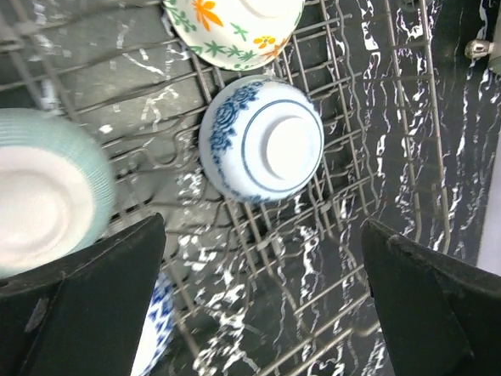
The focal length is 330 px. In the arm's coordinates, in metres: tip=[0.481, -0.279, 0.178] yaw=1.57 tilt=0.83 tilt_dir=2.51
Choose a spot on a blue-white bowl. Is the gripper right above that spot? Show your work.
Blue-white bowl: pixel (57, 185)
Going straight down, the gripper lands at: (162, 165)
Gap right in the image: about -0.076 m
Gap up in the image: about 0.007 m (as if seen from straight overhead; perspective puts the point's pixel below the landing spot)
Image right, in the arm's axes = (cos(yaw), sin(yaw)) = (cos(1.57), sin(1.57)) = (0.001, 1.000)
Image up, in the arm's axes = (-sin(yaw), cos(yaw)) = (-1.000, 0.001)
Move = gap right * image right + gap up * image up = -0.076 * (0.001, 1.000) + 0.007 * (-1.000, 0.001) = (-0.007, -0.076) m
New position = tip + move = (0.481, -0.279) + (-0.007, -0.076) = (0.474, -0.355) m
Length of the move = sqrt((-0.007)^2 + (-0.076)^2) = 0.076 m
Lined up (within 0.02 m)? 0.076 >= 0.02, so no
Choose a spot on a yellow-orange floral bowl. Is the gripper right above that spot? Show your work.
Yellow-orange floral bowl: pixel (236, 19)
Going straight down, the gripper lands at: (162, 165)
Gap right in the image: about 0.042 m
Gap up in the image: about 0.108 m
Image right, in the arm's axes = (cos(yaw), sin(yaw)) = (cos(1.57), sin(1.57)) = (0.001, 1.000)
Image up, in the arm's axes = (-sin(yaw), cos(yaw)) = (-1.000, 0.001)
Move = gap right * image right + gap up * image up = 0.042 * (0.001, 1.000) + 0.108 * (-1.000, 0.001) = (-0.108, 0.042) m
New position = tip + move = (0.481, -0.279) + (-0.108, 0.042) = (0.373, -0.237) m
Length of the move = sqrt((-0.108)^2 + 0.042^2) = 0.116 m
Lined up (within 0.02 m)? 0.116 >= 0.02, so no
